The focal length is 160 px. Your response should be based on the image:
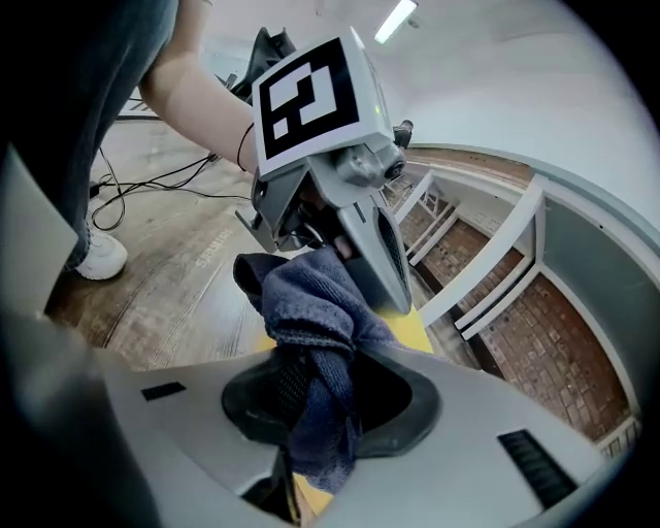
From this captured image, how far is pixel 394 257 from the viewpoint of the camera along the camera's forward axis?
0.134 m

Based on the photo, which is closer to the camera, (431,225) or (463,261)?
(463,261)

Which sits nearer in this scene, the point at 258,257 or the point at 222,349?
the point at 258,257

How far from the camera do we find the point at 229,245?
1.200 ft

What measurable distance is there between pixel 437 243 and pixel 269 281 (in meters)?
1.626

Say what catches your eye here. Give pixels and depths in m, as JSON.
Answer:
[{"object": "cloth", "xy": [315, 331], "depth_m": 0.086}]

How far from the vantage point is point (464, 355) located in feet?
2.166

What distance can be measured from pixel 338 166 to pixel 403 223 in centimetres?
198.6

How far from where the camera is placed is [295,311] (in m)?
0.084

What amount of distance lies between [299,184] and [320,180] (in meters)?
0.011

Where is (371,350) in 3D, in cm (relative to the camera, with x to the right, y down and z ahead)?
(2.4, 5.3, 8.8)

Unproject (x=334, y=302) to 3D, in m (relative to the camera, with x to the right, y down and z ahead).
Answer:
(0.001, 0.024, 0.096)

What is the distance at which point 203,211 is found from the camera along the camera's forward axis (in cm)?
39.6

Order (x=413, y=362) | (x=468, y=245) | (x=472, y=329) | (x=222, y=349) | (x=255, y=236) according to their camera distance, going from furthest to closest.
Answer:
(x=468, y=245)
(x=472, y=329)
(x=222, y=349)
(x=255, y=236)
(x=413, y=362)

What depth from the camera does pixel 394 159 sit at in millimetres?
92

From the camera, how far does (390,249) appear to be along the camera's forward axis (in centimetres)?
13.7

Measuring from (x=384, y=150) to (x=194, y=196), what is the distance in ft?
2.127

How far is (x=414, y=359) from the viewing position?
0.223 ft
